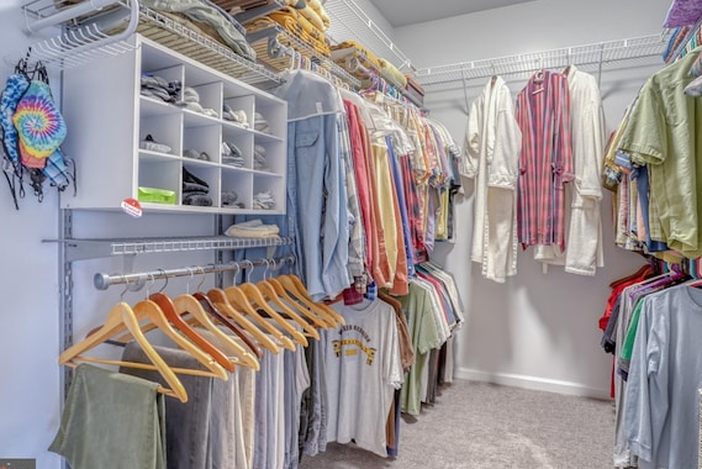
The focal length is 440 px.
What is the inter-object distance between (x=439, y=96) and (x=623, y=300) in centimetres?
198

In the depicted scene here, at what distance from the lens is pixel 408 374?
8.66ft

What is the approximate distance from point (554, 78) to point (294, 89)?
1953 mm

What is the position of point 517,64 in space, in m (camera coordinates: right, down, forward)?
(1.21, -1.24, 3.17)

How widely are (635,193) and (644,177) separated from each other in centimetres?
21

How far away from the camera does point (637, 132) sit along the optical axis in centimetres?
167

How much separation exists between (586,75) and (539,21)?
0.63 m

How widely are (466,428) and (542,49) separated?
2.62 m

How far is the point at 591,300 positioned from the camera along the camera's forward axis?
122 inches

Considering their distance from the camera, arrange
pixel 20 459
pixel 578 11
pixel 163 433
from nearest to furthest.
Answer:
pixel 163 433, pixel 20 459, pixel 578 11

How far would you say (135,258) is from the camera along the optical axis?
138 cm

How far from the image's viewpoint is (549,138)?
2849 mm

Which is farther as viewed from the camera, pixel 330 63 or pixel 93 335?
pixel 330 63

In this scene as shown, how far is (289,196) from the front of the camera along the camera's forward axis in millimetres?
1797

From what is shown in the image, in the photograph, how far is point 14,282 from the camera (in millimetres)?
1175

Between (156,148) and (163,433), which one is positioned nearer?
(163,433)

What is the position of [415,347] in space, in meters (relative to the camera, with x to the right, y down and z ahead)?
(0.37, 0.65, 2.56)

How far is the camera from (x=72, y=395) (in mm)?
1101

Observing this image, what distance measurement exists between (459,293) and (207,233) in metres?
2.24

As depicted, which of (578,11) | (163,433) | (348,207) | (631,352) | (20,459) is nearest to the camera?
(163,433)

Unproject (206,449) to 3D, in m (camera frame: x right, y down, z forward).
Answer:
(-0.37, 0.55, 1.12)

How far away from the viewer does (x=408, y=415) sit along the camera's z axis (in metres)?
2.70

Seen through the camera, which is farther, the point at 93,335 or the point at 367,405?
the point at 367,405
